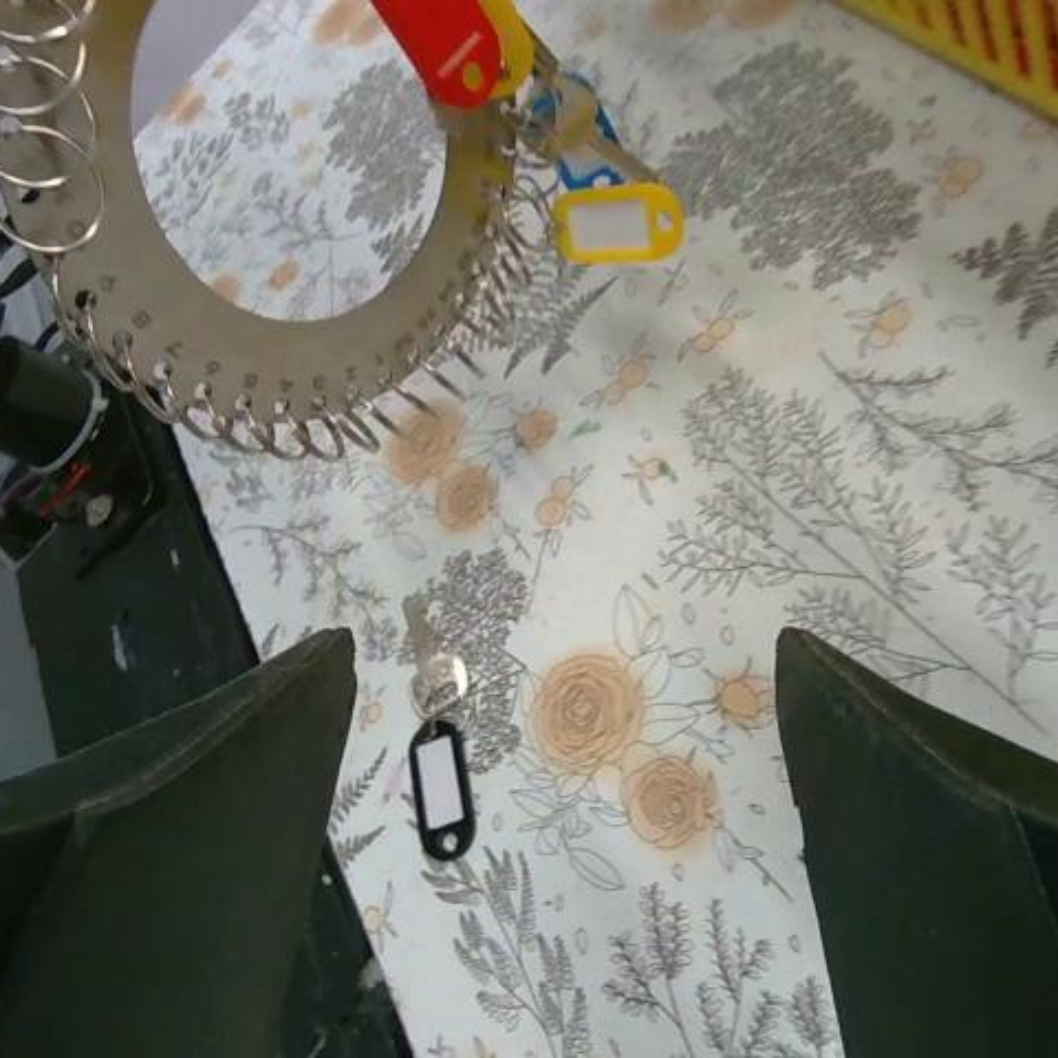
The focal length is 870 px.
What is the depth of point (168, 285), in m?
0.195
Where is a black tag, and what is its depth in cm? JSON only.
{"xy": [439, 754], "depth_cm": 30.4}
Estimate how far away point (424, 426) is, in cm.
37.4
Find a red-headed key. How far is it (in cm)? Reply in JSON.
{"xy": [448, 38], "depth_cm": 19.6}
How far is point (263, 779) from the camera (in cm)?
10.6
